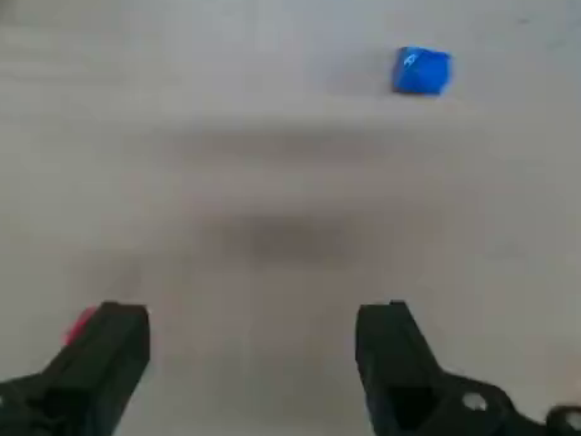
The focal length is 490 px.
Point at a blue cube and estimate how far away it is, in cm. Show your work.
Position in the image: (422, 71)
Opposite edges: (394, 68), (450, 74)
Apparent span = sqrt((450 - 394)^2 + (74 - 68)^2) = 56 px
Actual span ≈ 4.0 cm
Depth = focal length * actual span / apparent span = 490 * 4.0 / 56 = 35.0 cm
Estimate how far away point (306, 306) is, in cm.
42.5
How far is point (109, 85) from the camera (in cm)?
38.8
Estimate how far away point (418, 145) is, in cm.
40.0
